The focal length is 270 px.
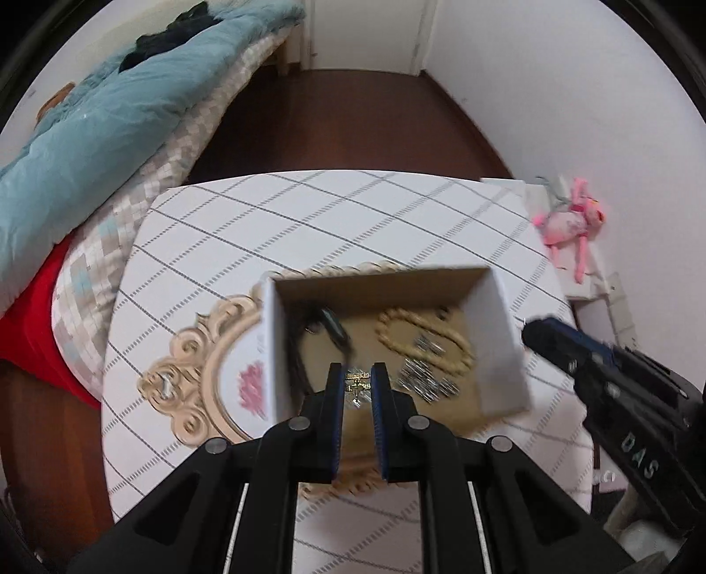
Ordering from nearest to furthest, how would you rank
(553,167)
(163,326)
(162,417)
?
(162,417) < (163,326) < (553,167)

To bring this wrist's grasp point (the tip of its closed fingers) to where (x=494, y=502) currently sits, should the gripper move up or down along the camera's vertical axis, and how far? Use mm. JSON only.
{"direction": "down", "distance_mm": 21}

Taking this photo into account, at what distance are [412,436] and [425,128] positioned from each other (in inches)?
58.83

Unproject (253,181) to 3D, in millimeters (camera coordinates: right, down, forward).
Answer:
(-132, -154, 311)

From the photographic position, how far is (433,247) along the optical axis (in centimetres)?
28.9

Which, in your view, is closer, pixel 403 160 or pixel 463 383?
pixel 463 383

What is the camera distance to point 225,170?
92.3 centimetres

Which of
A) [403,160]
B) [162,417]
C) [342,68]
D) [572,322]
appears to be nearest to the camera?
[162,417]

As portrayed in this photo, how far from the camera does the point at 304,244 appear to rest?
276mm

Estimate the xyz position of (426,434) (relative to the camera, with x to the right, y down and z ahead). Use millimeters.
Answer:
(22, 42, 76)

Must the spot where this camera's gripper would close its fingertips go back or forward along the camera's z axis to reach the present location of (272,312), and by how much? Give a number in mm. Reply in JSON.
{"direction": "forward", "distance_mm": 42}

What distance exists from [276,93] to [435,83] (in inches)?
43.64

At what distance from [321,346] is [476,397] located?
151 millimetres

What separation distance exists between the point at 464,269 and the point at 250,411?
21.0 cm

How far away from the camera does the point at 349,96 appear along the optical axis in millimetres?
1280

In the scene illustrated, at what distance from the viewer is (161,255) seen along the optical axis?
0.839 feet

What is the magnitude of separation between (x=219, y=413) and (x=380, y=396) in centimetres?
17.1

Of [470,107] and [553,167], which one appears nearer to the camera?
[553,167]

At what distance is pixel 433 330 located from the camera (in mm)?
243

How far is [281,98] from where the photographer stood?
48.20 inches

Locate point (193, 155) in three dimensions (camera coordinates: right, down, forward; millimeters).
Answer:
(-304, -273, 392)

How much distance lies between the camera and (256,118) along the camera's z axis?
3.635ft

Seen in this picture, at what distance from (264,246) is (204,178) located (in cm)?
92.3

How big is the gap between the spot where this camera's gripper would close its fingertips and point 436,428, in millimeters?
59

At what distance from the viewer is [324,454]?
0.074 metres

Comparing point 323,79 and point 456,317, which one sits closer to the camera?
point 456,317

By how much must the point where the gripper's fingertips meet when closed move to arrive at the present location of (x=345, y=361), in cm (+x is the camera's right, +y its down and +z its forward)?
(-0.8, 1.8, 9.8)
